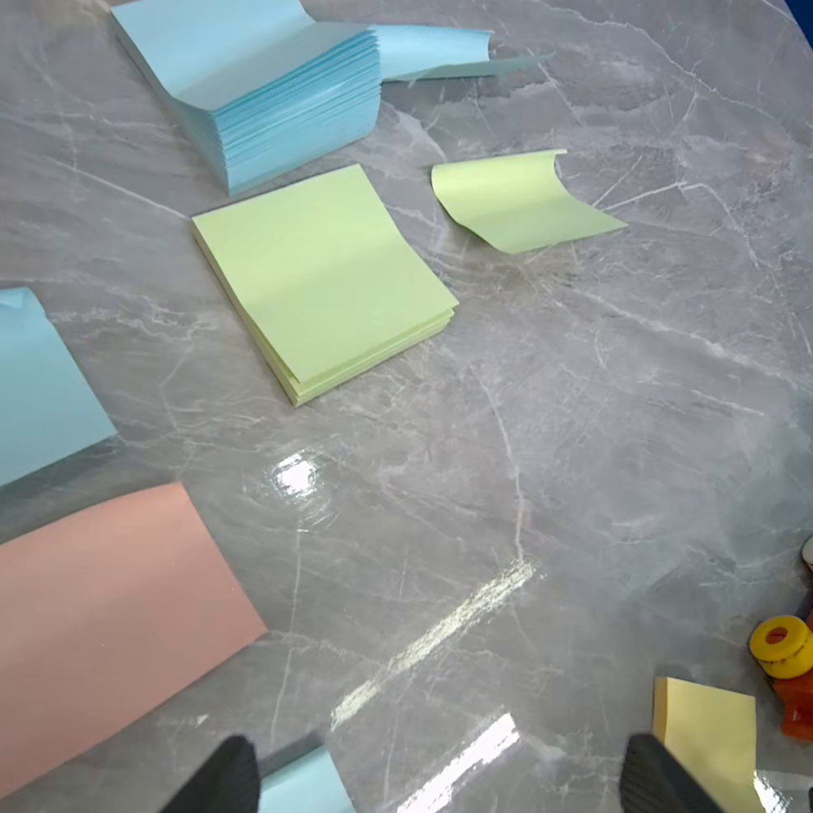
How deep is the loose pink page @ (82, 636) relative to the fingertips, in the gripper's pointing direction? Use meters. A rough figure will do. 0.07 m
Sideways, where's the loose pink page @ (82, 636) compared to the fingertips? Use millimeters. Left 112 mm
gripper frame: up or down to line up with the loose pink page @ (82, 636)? Down
